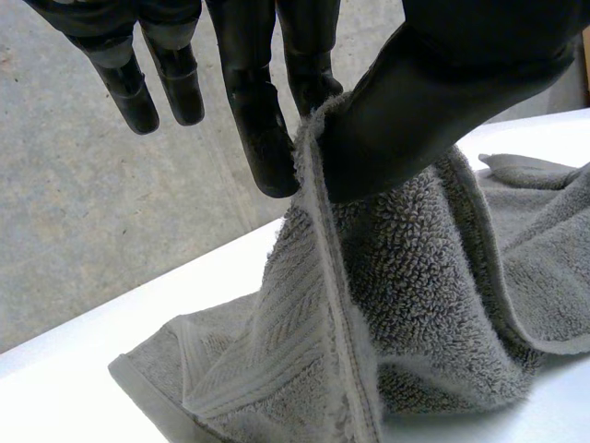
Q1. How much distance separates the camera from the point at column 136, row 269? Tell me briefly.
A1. It's roughly 0.647 metres from the lens.

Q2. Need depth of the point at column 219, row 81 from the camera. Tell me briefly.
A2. I'd estimate 0.676 metres.

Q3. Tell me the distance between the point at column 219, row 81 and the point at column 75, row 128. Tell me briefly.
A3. About 0.261 metres, straight-line.

